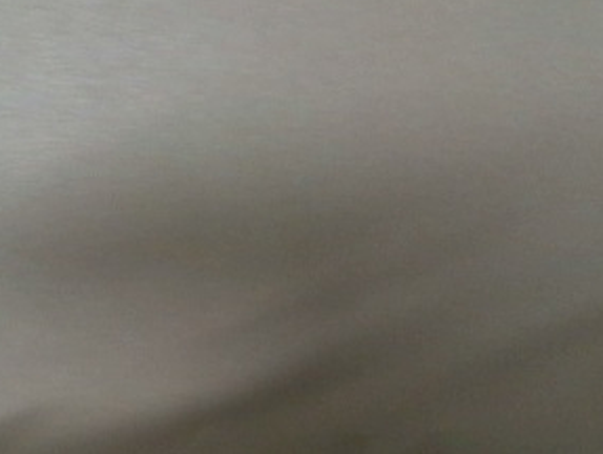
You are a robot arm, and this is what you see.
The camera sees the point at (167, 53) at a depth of 19 centimeters.
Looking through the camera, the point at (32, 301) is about 19 centimeters away.
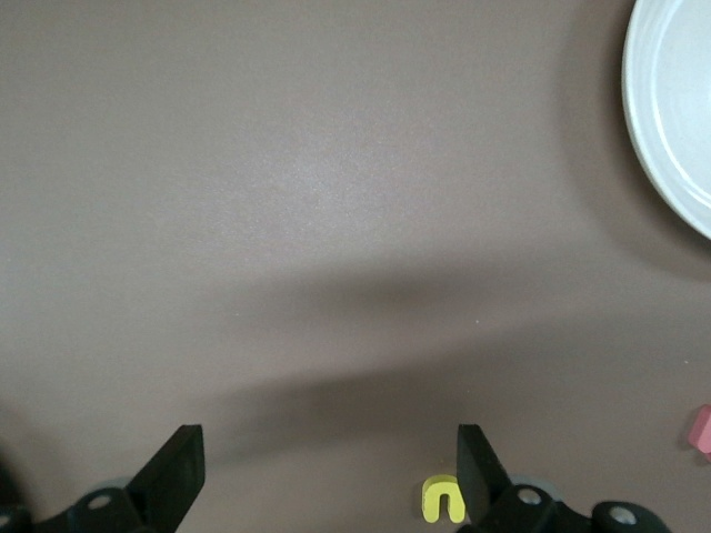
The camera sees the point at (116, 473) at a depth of 24 centimeters.
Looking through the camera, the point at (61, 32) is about 22 centimeters away.
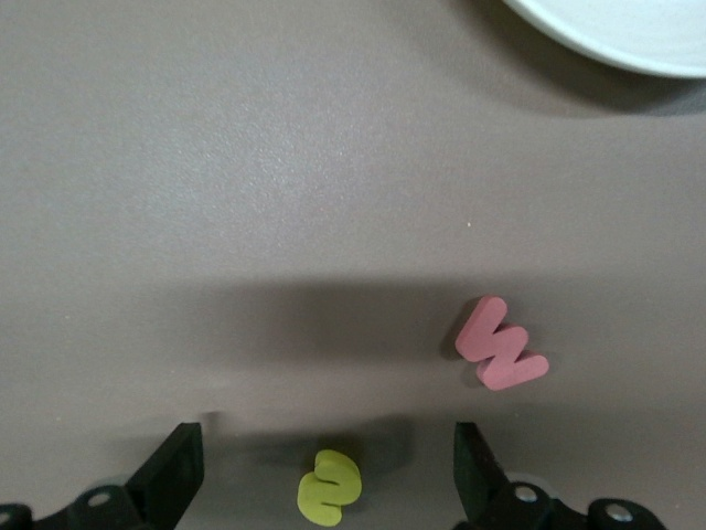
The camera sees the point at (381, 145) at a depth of 16 centimeters.
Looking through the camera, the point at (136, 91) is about 15 centimeters away.
